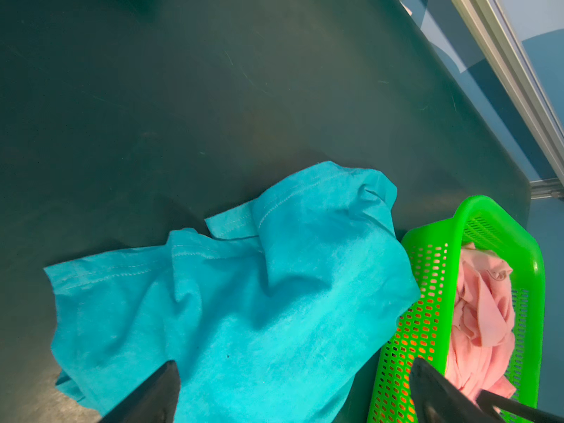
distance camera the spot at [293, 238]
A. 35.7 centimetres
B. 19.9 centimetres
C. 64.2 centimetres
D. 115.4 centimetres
B.

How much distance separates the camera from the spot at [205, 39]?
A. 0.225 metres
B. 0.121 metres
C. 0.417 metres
A.

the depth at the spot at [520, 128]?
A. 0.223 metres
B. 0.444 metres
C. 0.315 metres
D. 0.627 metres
B.

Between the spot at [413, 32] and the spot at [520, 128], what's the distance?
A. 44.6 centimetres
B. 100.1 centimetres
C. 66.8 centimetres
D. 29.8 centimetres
D.

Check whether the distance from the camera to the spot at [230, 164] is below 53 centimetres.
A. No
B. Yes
B.

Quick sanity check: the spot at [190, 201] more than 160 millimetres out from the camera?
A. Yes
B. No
A.

